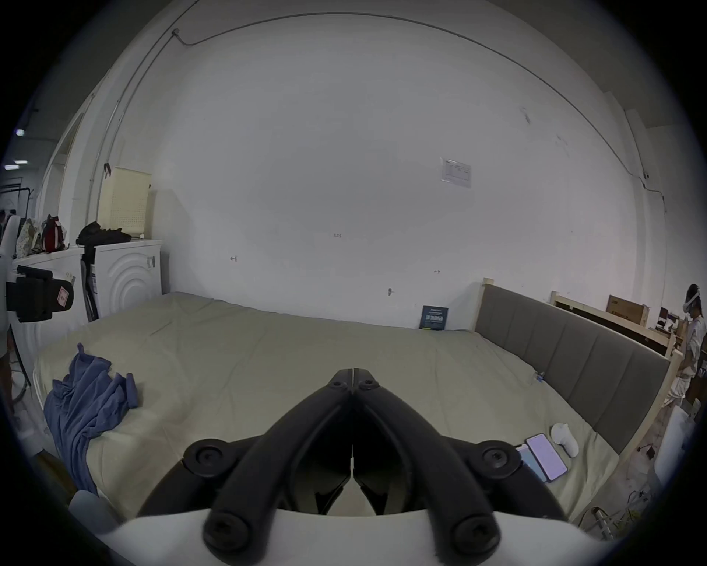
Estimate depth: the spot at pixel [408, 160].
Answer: 108.4 centimeters.
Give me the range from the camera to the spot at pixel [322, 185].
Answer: 110.6 centimeters.
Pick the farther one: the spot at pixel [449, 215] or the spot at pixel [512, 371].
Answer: The spot at pixel [449, 215].
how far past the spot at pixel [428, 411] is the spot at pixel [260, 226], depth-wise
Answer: 65.5 centimeters.
